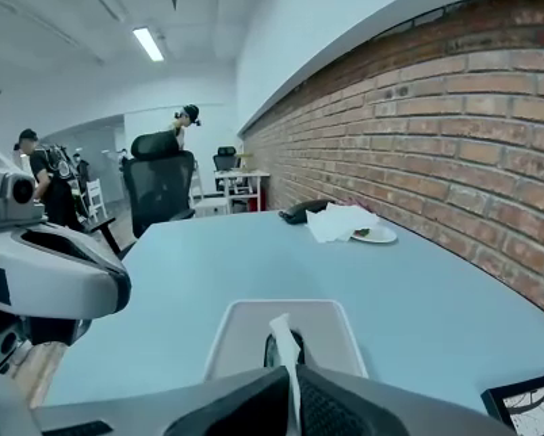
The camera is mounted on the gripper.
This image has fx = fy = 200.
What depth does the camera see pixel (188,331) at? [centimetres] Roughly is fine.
23 cm
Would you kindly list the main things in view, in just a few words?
Table, tray, white tissue, plate, office chairs, people, robot arm, gripper
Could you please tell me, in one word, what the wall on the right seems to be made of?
Brick
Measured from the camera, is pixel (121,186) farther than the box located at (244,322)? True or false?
true
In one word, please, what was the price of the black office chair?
Unknown
